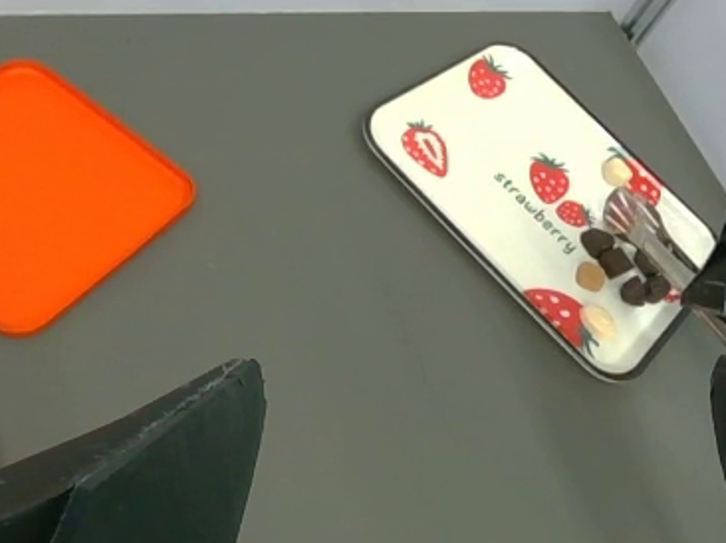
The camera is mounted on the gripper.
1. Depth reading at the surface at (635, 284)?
about 0.732 meters
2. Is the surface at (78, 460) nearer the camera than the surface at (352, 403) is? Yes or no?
yes
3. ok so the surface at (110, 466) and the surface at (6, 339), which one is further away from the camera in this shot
the surface at (6, 339)
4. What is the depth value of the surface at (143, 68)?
about 0.708 meters
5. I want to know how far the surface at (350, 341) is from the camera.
about 0.627 meters
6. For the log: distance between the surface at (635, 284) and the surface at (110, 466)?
about 0.701 meters
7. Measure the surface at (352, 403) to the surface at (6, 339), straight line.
about 0.239 meters
